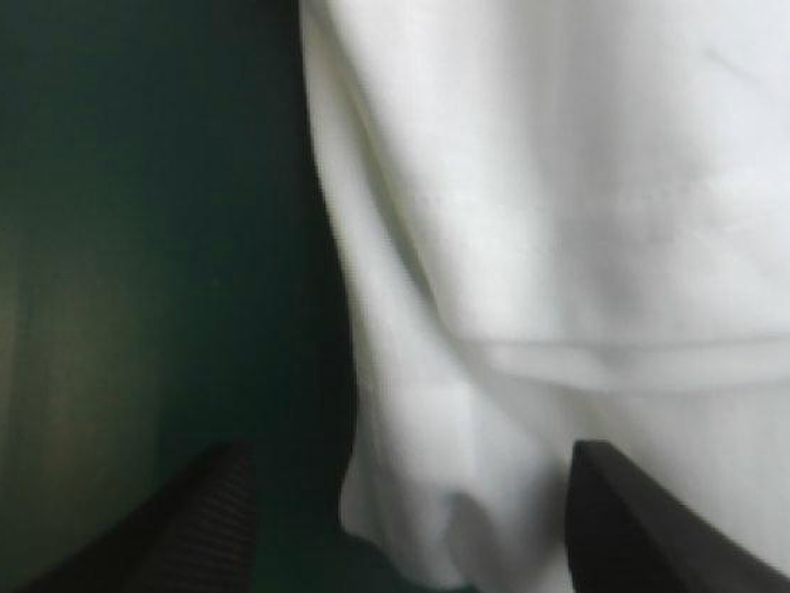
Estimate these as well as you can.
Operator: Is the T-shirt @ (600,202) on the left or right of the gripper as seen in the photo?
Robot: right
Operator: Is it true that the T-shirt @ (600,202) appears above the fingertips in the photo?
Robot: yes
